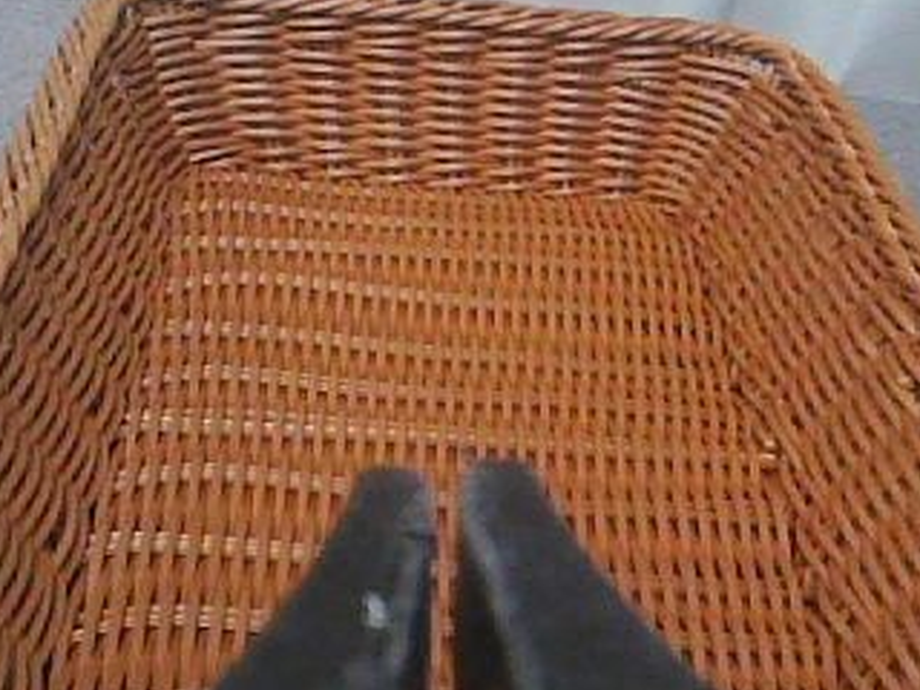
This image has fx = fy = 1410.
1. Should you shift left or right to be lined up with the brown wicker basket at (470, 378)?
Right
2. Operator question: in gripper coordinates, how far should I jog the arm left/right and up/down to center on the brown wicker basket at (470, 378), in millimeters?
12mm right; 103mm down
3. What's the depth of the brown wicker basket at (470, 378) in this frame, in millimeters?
Approximately 391mm
